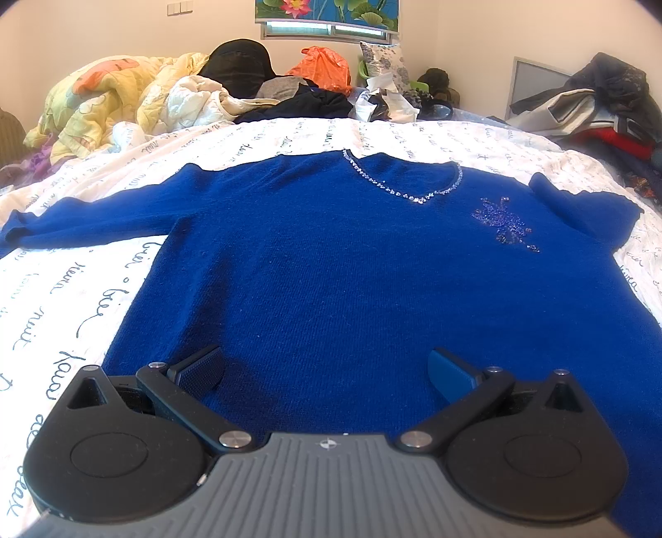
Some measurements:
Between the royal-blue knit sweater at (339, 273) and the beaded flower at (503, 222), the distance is 18 centimetres.
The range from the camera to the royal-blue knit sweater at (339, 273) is 19 centimetres.
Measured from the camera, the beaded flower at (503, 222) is 26 centimetres away.
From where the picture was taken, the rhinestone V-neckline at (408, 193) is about 31 centimetres away.
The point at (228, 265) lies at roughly 20 centimetres from the camera.
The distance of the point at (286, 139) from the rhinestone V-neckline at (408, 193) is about 27 centimetres.
